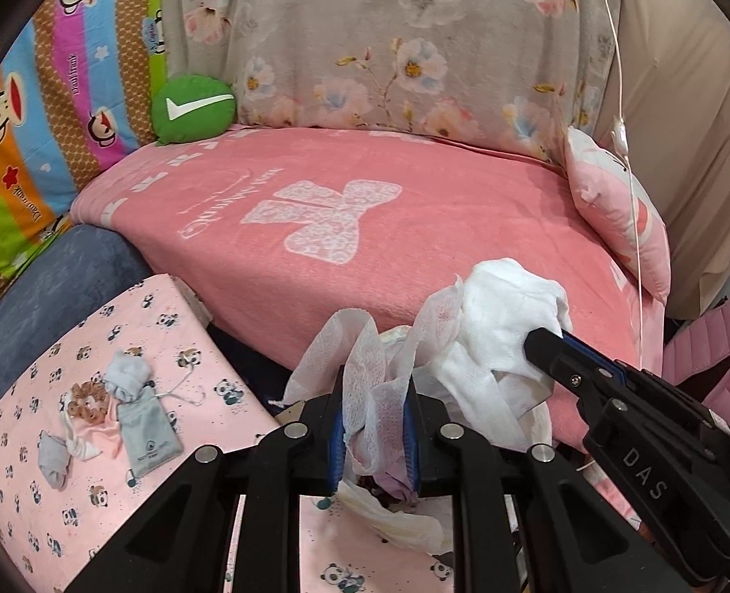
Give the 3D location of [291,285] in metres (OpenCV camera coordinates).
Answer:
(-0.098, -0.014, 0.388)

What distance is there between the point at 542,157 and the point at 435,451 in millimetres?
929

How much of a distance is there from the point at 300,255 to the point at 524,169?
66.4 cm

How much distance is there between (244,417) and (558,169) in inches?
37.70

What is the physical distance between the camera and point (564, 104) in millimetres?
540

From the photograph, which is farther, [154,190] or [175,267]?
[154,190]

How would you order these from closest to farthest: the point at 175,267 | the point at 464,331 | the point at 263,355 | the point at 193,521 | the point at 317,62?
1. the point at 193,521
2. the point at 464,331
3. the point at 175,267
4. the point at 263,355
5. the point at 317,62

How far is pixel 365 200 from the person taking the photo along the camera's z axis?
517 mm

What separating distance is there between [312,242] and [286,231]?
5.1 centimetres

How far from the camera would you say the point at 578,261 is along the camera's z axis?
42.2cm

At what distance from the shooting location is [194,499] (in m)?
0.05

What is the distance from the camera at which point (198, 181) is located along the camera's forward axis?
23.16 inches

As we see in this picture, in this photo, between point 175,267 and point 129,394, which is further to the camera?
point 175,267

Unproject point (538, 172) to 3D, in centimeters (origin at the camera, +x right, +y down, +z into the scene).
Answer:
(48.1, -35.0, 68.2)

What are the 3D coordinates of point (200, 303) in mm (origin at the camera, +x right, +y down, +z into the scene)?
(-325, 14, 527)

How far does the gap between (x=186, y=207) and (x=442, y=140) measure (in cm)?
72.5

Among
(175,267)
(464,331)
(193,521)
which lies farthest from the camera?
(175,267)

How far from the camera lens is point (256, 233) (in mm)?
429

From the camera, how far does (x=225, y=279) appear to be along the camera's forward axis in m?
0.43

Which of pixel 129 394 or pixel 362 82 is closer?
pixel 129 394

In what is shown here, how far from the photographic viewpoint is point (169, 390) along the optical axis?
0.29 m

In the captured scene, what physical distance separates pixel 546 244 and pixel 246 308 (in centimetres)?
52.1

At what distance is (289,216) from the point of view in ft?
1.54
